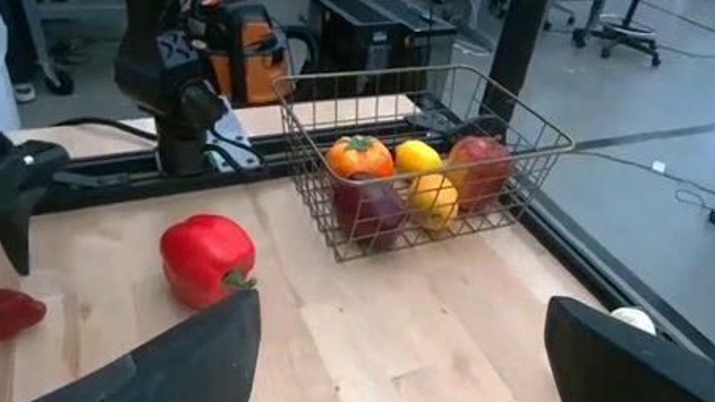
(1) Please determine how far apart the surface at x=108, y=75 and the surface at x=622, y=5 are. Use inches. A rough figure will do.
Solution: ~159in.
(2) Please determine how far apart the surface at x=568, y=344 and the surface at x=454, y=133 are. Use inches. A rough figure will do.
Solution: ~26in.
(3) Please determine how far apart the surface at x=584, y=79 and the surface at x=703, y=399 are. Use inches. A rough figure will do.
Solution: ~150in.
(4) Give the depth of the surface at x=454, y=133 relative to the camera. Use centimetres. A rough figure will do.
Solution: ~74cm.
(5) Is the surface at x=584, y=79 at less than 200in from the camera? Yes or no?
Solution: Yes.
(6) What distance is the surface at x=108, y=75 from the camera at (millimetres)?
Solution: ~2660mm.
